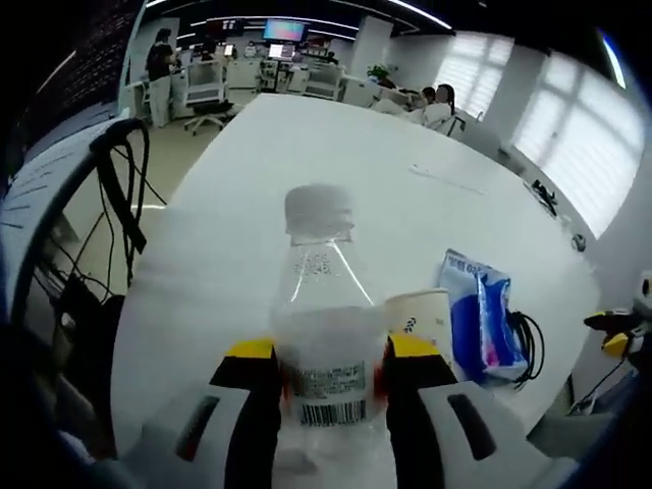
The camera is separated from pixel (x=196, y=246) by 21cm.
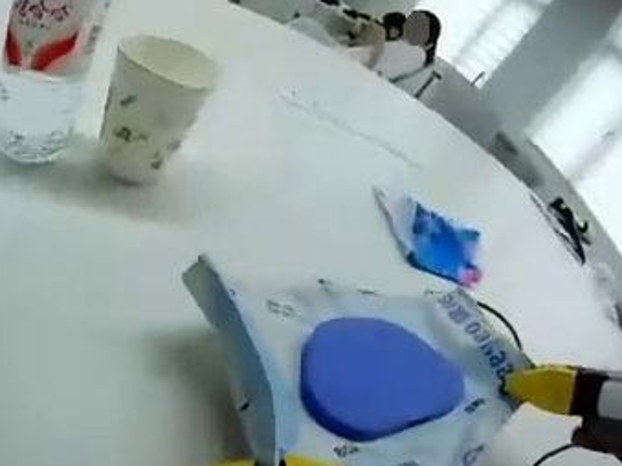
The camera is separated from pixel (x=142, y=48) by 21cm.
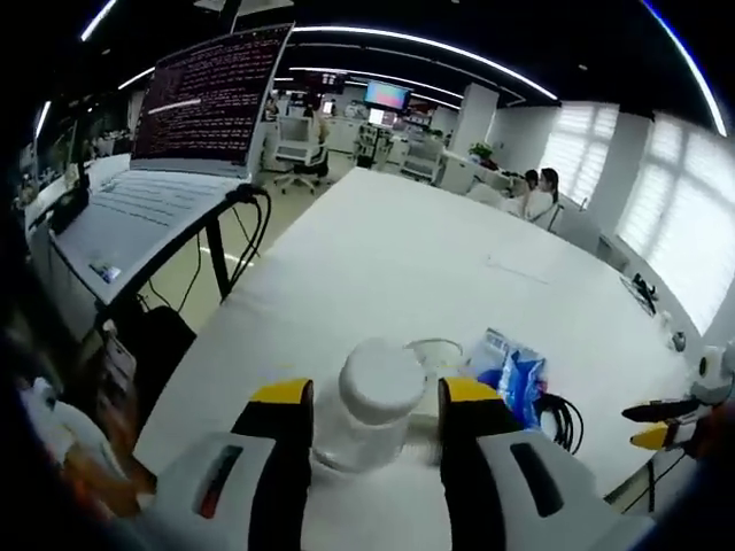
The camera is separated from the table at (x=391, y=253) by 50cm.
